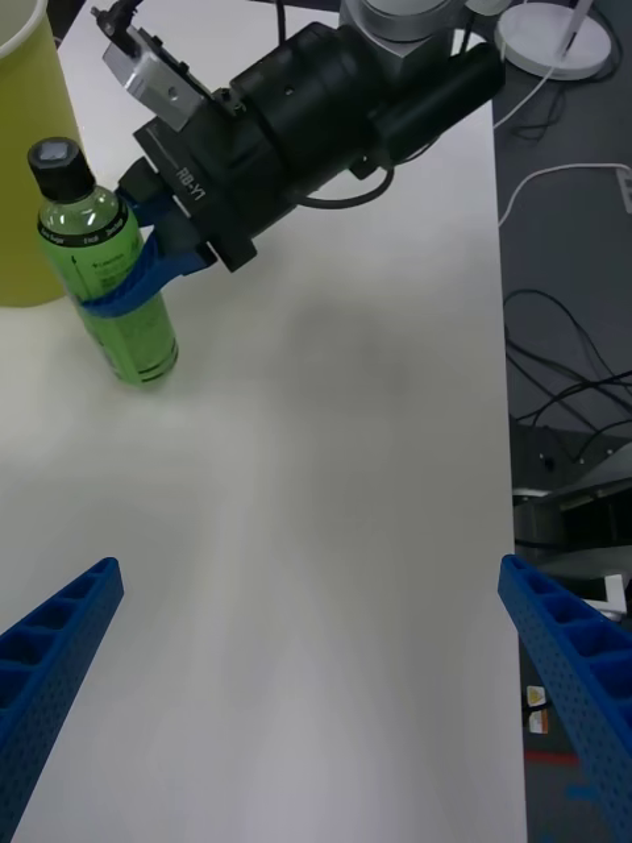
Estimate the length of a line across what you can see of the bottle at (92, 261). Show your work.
Real size ≈ 6.0 cm
Endpoints: (60, 278), (141, 238)
Size in pixels = √((141 - 60)² + (278 - 238)²) = 90 px
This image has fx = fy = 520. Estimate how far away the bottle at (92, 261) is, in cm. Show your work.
Depth = focal length × real size / size in pixels = 520 × 6.0 / 90 = 34.7 cm
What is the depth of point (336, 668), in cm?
36.7
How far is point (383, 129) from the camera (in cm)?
27.9
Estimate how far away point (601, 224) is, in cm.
170.9
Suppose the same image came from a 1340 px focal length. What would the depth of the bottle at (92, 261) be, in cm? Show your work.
Depth = focal length × real size / size in pixels = 1340 × 6.0 / 90 = 89.3 cm
